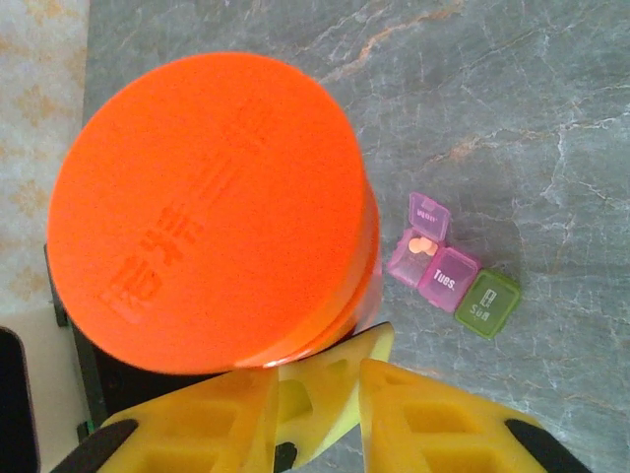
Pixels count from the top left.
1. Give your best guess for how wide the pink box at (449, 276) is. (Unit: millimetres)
Around 28 millimetres across.
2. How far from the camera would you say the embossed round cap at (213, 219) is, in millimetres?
About 53 millimetres.
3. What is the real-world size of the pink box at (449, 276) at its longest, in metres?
It's 0.042 metres long.
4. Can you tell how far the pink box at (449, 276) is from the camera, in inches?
Somewhere near 10.3 inches.
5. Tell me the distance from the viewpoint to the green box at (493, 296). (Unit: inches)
The green box at (493, 296) sits about 9.6 inches away.
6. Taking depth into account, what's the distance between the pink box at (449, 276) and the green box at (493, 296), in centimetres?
approx 3.0 centimetres
